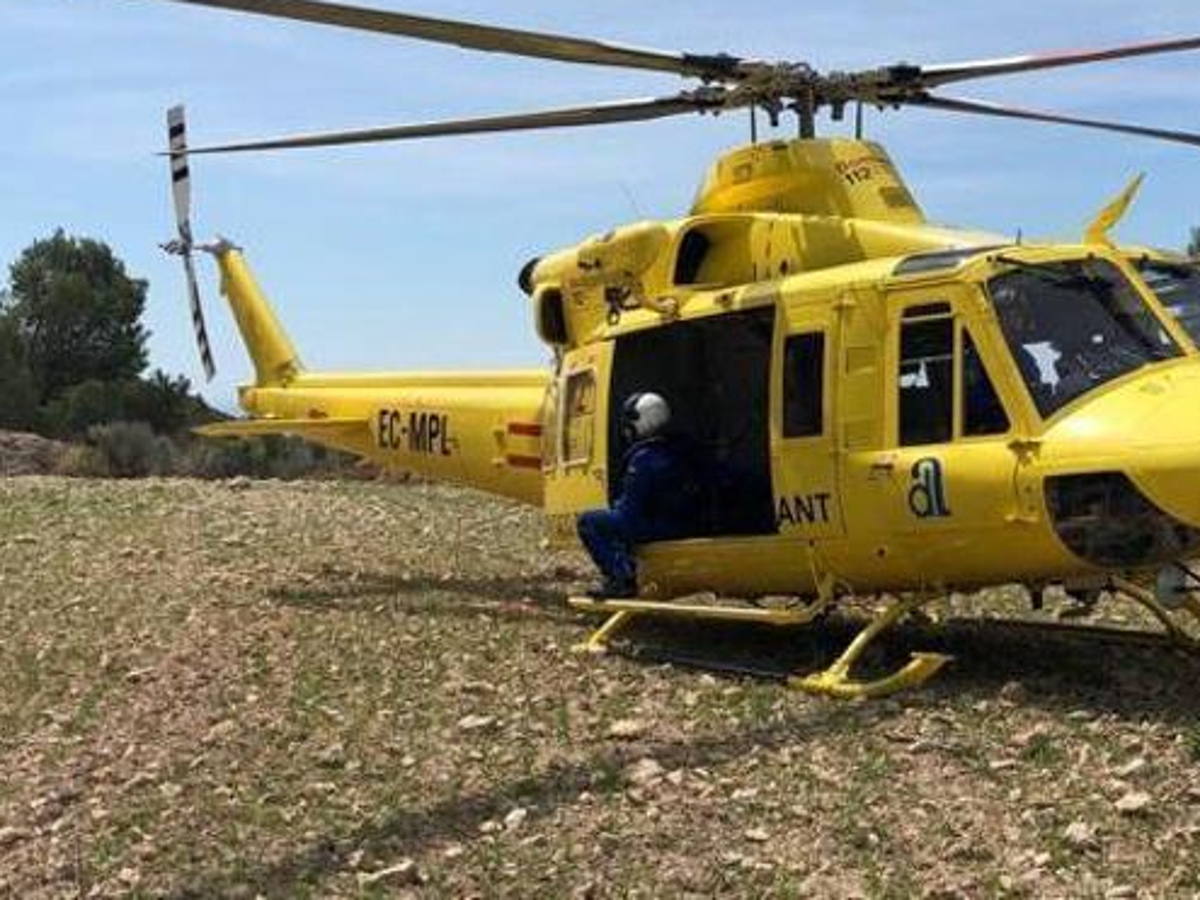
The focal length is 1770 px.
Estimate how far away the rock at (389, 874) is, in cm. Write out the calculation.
Endpoints: (357, 878), (420, 871)
True size ~ 23.5 cm
Size in pixels = sqrt((420 - 357)**2 + (878 - 871)**2) = 63 px
Depth = focal length * true size / size in pixels = 1770 * 23.5 / 63 = 660.2 cm
